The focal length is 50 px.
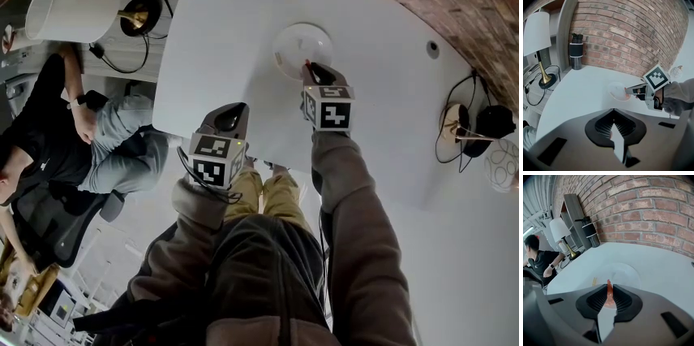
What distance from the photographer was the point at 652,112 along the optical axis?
0.223 m

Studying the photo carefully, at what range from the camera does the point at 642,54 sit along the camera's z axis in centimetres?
38.1

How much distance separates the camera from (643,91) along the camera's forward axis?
0.161m

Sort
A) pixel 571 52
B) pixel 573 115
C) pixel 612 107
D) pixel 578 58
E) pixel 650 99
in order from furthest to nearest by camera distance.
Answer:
pixel 578 58 > pixel 571 52 > pixel 612 107 > pixel 573 115 > pixel 650 99

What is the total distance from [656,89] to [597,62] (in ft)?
1.516

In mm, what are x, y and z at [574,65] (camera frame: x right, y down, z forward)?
(-249, -145, 322)

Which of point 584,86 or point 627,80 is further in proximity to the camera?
point 627,80

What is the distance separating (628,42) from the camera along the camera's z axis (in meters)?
0.316

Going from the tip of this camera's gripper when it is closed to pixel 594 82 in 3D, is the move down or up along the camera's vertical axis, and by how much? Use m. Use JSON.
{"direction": "up", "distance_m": 0.069}

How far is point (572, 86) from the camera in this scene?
0.242 meters

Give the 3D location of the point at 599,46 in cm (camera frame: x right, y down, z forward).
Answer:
(-7.4, -30.9, 34.3)

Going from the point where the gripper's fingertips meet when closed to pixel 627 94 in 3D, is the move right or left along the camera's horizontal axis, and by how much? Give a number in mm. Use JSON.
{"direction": "right", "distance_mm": 83}

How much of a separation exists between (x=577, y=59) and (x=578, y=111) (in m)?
0.321

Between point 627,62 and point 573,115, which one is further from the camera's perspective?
point 627,62

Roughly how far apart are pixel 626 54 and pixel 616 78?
246 millimetres

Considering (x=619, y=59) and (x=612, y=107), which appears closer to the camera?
(x=612, y=107)

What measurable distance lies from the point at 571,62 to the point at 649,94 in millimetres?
476

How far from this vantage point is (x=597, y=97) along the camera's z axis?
0.236m

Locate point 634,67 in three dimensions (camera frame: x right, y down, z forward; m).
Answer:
(0.279, -0.197, 0.480)

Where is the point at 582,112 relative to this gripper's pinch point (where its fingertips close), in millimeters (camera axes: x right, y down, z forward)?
(-120, 50, 62)

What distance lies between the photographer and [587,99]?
0.706 feet

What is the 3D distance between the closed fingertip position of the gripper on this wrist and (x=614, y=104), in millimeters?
124

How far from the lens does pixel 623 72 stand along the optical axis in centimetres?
52.1

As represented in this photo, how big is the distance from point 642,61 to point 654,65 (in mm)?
221

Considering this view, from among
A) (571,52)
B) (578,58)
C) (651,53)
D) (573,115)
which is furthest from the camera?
(651,53)

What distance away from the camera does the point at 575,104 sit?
0.185m

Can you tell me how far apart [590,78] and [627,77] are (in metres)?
0.341
